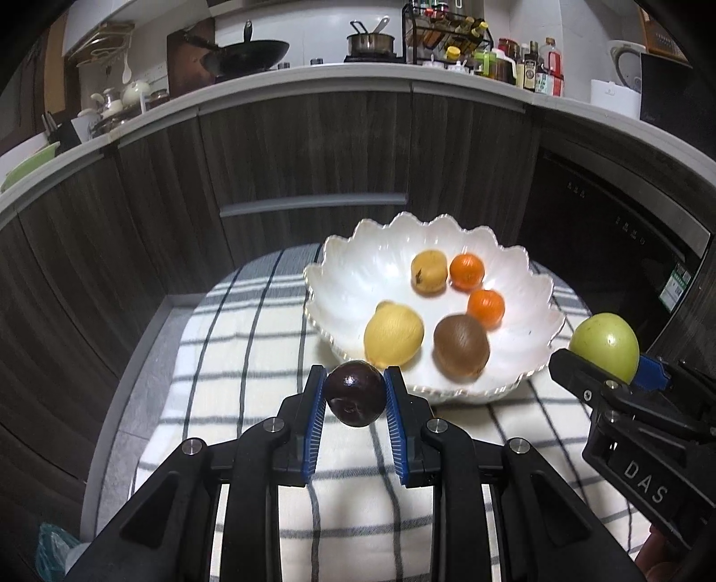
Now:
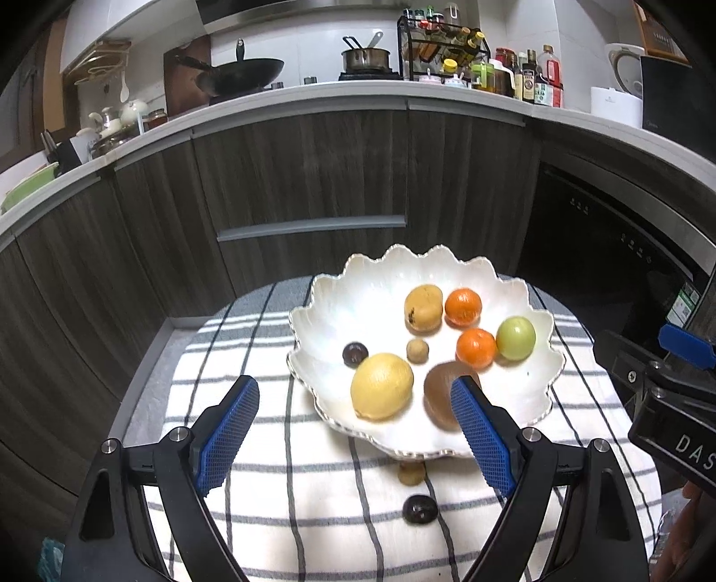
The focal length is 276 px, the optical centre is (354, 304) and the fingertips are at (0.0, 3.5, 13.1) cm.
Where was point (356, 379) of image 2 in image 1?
[370, 328]
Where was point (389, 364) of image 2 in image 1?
[401, 313]
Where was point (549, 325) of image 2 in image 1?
[549, 290]
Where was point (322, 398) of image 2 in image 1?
[338, 344]
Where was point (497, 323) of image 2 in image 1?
[499, 286]
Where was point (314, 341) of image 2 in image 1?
[327, 296]
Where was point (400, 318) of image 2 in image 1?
[407, 279]
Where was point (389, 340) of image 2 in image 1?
[398, 298]
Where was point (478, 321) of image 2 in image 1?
[481, 284]
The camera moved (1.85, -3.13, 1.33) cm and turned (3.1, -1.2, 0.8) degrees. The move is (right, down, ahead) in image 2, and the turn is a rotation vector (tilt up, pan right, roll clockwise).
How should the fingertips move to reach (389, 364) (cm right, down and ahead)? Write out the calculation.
Match in image 1: (401, 313)
Lens distortion: small
Corrected for the turn = (401, 313) rotated by (-3.1, 1.2, -0.8) degrees = (407, 327)
Parallax in y = 327 − 364 = -37 px
Pixels from centre = 327 − 304 = 23 px
Depth = (focal length × move down − pixels from centre × move ahead) / parallax = (276 × (-3.13) − 23 × 1.33) / (-37) = (-863.88 − 30.59) / (-37) = -894.47 / (-37) = 24.2 cm
Right of the camera = (x − centre x) × depth / focal length = (389 − 354) × 24.2 / 276 = 3.1 cm
Down from the camera = (y − centre y) × depth / focal length = (364 − 304) × 24.2 / 276 = 5.3 cm
From the fingertips = (right, down, depth) − fingertips = (3.1, 5.3, 24.2) − (0.0, 3.5, 13.1) = (3.1, 1.8, 11.1) cm
Would closing now pinch that exact spot? no
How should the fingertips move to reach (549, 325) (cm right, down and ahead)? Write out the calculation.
Match in image 1: (549, 290)
Lens distortion: too large to triangulate
Depth by eye ≈ 24.6 cm
Right of the camera ≈ 21.2 cm
Down from the camera ≈ 2.3 cm
From the fingertips = (right, down, depth) − fingertips = (21.2, 2.3, 24.6) − (0.0, 3.5, 13.1) = (21.2, -1.2, 11.5) cm
Would closing now pinch that exact spot? no
